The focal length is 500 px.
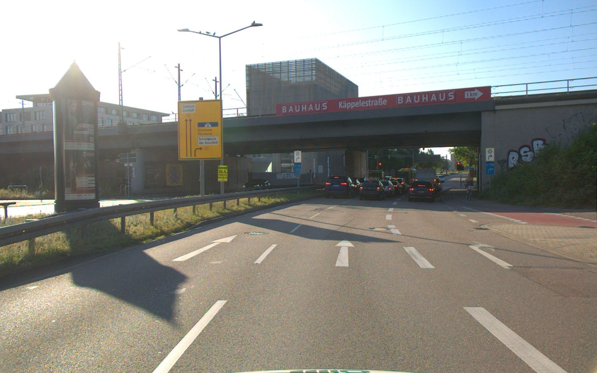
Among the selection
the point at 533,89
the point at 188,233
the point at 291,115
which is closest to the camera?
the point at 188,233

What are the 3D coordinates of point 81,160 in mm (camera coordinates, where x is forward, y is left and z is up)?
(17897, 7904, 789)

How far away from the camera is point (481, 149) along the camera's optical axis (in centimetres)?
3639

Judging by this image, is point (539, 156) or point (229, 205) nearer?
point (229, 205)

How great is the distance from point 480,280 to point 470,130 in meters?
34.2

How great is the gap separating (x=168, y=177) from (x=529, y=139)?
130 feet

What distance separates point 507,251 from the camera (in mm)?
11341

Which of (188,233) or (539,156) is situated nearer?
(188,233)

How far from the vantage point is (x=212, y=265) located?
9.18 m

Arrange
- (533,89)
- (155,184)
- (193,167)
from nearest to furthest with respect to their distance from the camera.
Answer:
(533,89) → (155,184) → (193,167)

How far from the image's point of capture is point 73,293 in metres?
6.72

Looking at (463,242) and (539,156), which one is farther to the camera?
(539,156)

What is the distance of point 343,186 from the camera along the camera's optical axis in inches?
1550

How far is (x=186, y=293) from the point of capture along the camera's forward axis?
6838mm

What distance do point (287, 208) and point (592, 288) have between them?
64.9 feet

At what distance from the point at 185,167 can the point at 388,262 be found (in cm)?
5521

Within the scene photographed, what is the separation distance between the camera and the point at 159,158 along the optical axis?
57.3m

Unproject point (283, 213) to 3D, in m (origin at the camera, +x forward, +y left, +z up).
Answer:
(23.27, 0.93, -1.32)

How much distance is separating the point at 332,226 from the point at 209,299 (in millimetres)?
11000

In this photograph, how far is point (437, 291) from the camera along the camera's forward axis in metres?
7.33

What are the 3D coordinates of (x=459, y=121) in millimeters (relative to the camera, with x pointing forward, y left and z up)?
(39630, -12307, 4640)

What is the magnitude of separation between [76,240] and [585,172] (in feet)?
86.6

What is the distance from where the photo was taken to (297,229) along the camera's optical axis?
52.8 feet
